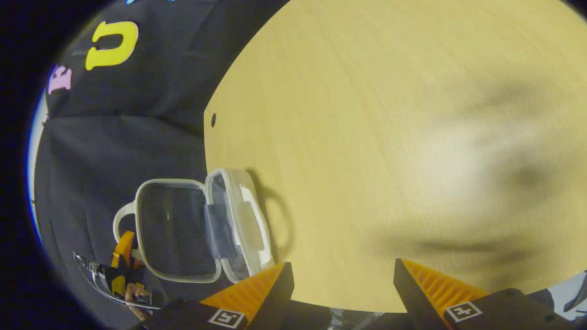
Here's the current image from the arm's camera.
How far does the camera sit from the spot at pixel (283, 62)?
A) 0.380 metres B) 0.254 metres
A) 0.380 metres
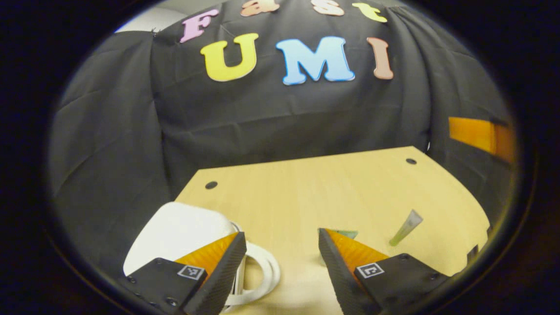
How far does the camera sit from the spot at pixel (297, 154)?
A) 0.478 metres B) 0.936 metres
B) 0.936 metres
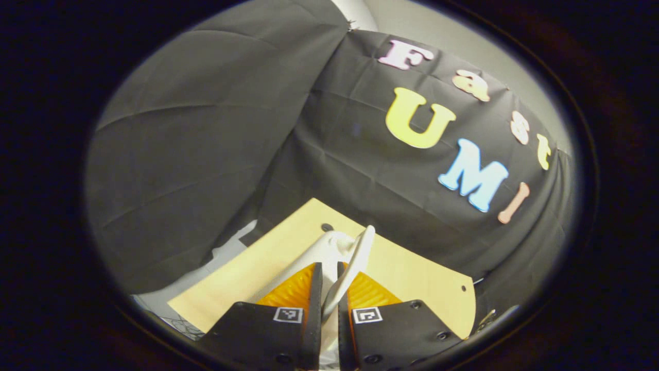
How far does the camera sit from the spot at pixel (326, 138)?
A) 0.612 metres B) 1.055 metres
B) 1.055 metres
